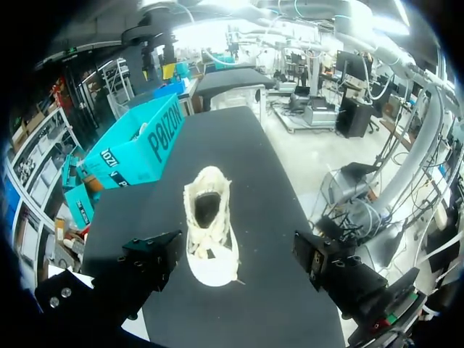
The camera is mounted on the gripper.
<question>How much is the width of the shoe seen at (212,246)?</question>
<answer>6.8 cm</answer>
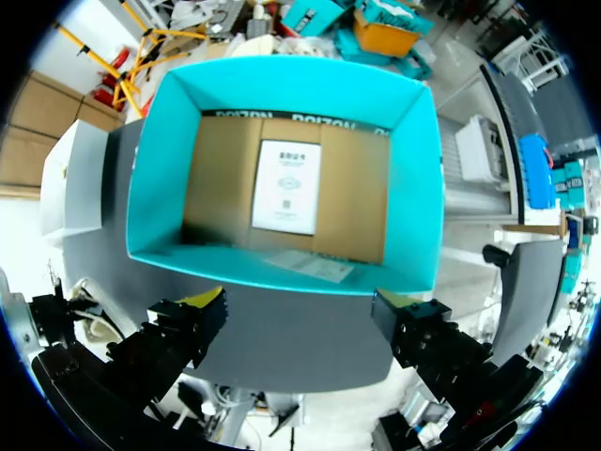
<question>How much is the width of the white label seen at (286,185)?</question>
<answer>10.9 cm</answer>
